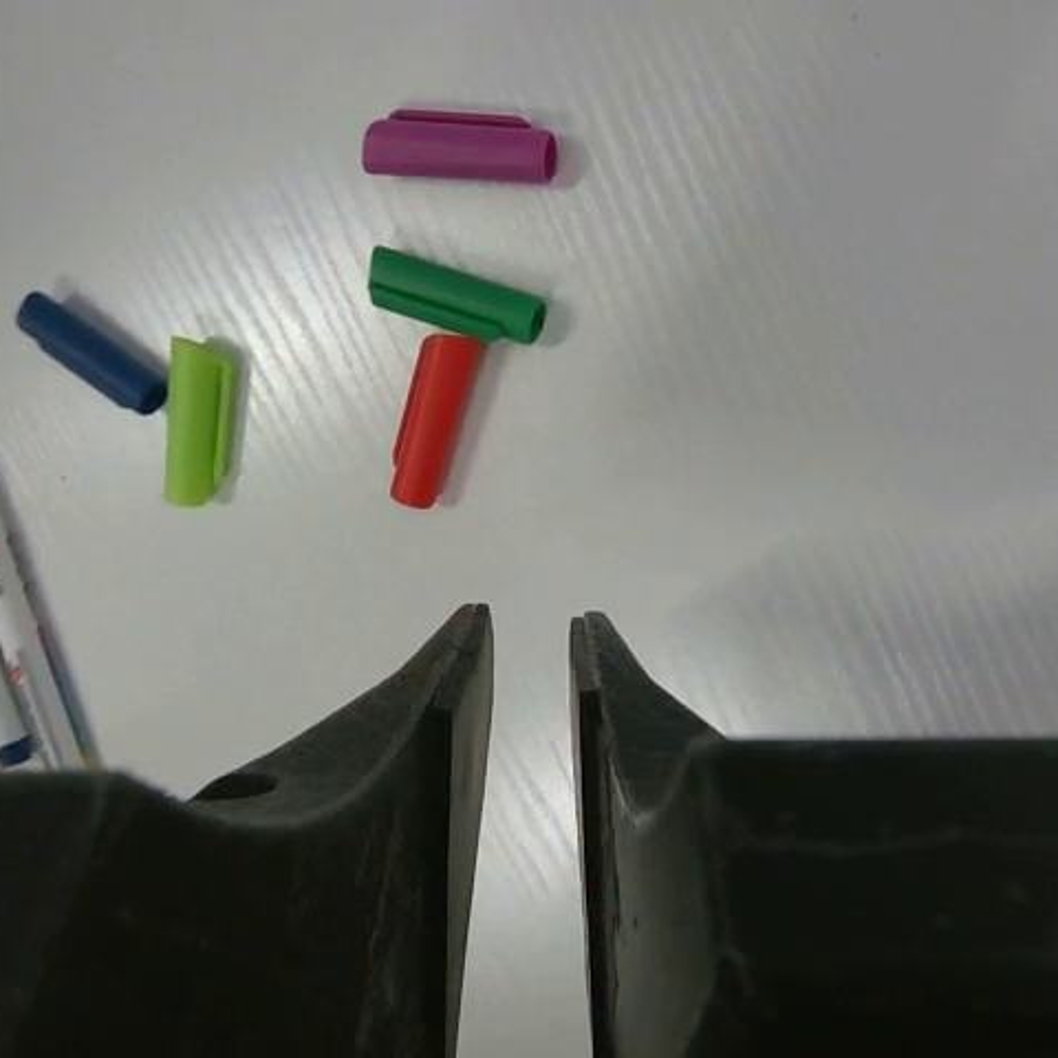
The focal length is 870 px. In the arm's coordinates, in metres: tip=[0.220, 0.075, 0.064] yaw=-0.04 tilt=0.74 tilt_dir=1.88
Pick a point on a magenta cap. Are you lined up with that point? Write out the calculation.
Magenta cap: at (444, 144)
Where the gripper would land if lowered straight down: (621, 553)
Error right in the picture ≈ -0.039 m
Error up in the picture ≈ 0.089 m
Picture right, in the arm's axes = (cos(yaw), sin(yaw)) = (cos(-0.04), sin(-0.04)) = (0.999, -0.040)
Picture up, in the arm's axes = (-sin(yaw), cos(yaw)) = (0.040, 0.999)
Move = error right · picture right + error up · picture up = -0.039 · (0.999, -0.040) + 0.089 · (0.040, 0.999) = (-0.035, 0.090) m
New position = tip + move = (0.220, 0.075) + (-0.035, 0.090) = (0.185, 0.165) m
Length of the move = √((-0.035)² + 0.090²) = 0.097 m
Lined up (within 0.02 m)? 0.097 ≥ 0.02, so no
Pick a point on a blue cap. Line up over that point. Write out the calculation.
Blue cap: at (76, 342)
Where the gripper would land if lowered straight down: (621, 553)
Error right in the picture ≈ -0.140 m
Error up in the picture ≈ 0.047 m
Picture right, in the arm's axes = (cos(yaw), sin(yaw)) = (cos(-0.04), sin(-0.04)) = (0.999, -0.040)
Picture up, in the arm's axes = (-sin(yaw), cos(yaw)) = (0.040, 0.999)
Move = error right · picture right + error up · picture up = -0.140 · (0.999, -0.040) + 0.047 · (0.040, 0.999) = (-0.138, 0.053) m
New position = tip + move = (0.220, 0.075) + (-0.138, 0.053) = (0.082, 0.128) m
Length of the move = √((-0.138)² + 0.053²) = 0.148 m
Already lined up (within 0.02 m)? 0.148 ≥ 0.02, so no
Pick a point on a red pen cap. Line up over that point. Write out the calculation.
Red pen cap: at (448, 362)
Where the gripper would land if lowered straight down: (621, 553)
Error right in the picture ≈ -0.039 m
Error up in the picture ≈ 0.042 m
Picture right, in the arm's axes = (cos(yaw), sin(yaw)) = (cos(-0.04), sin(-0.04)) = (0.999, -0.040)
Picture up, in the arm's axes = (-sin(yaw), cos(yaw)) = (0.040, 0.999)
Move = error right · picture right + error up · picture up = -0.039 · (0.999, -0.040) + 0.042 · (0.040, 0.999) = (-0.037, 0.044) m
New position = tip + move = (0.220, 0.075) + (-0.037, 0.044) = (0.183, 0.119) m
Length of the move = √((-0.037)² + 0.044²) = 0.057 m
Already lined up (within 0.02 m)? 0.057 ≥ 0.02, so no
